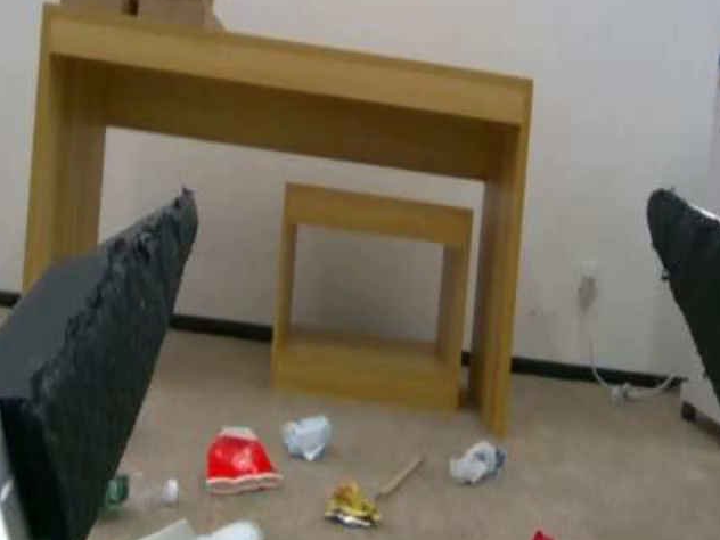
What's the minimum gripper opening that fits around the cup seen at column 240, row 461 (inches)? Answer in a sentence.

From the image, the width of the cup seen at column 240, row 461 is estimated at 5.1 inches.

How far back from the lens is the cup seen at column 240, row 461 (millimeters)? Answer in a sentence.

The z-distance from the camera to the cup seen at column 240, row 461 is 1119 millimeters.

